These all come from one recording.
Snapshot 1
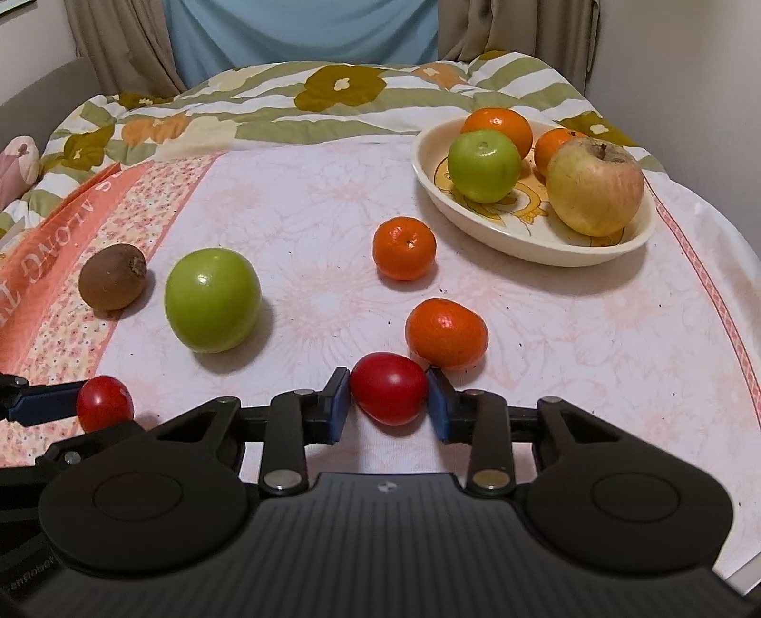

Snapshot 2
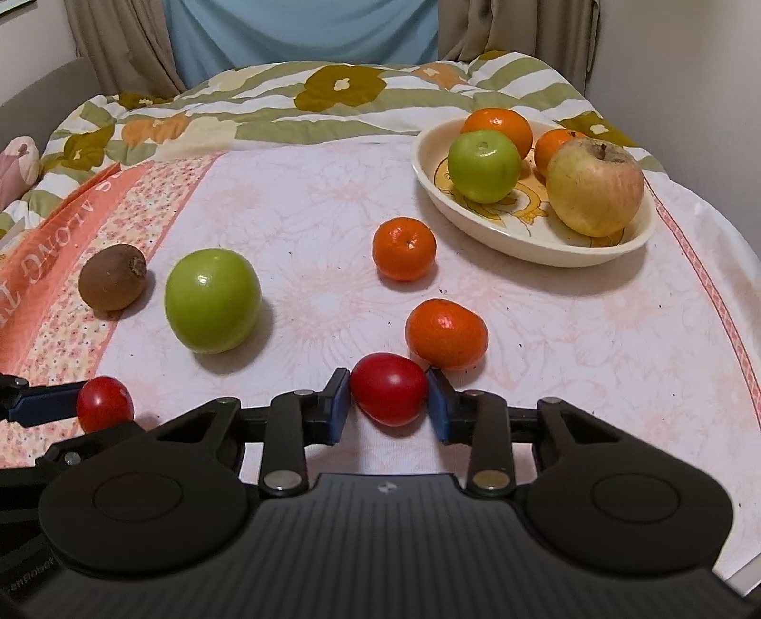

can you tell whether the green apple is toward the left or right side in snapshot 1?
left
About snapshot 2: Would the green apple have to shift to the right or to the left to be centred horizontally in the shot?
right
